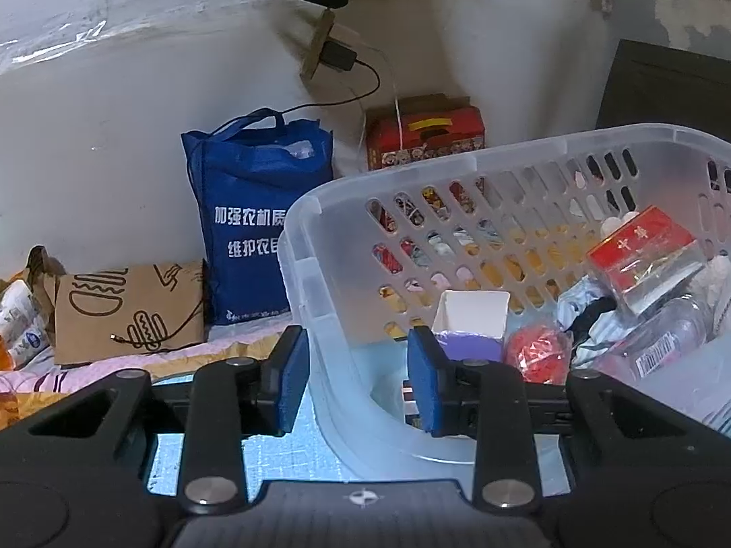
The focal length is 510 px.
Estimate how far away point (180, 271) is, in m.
0.953
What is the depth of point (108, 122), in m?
0.836
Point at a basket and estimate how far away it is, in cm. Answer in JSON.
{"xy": [371, 247], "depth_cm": 28.2}
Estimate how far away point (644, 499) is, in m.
0.054
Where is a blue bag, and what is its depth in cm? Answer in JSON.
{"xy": [244, 174], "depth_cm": 84.5}
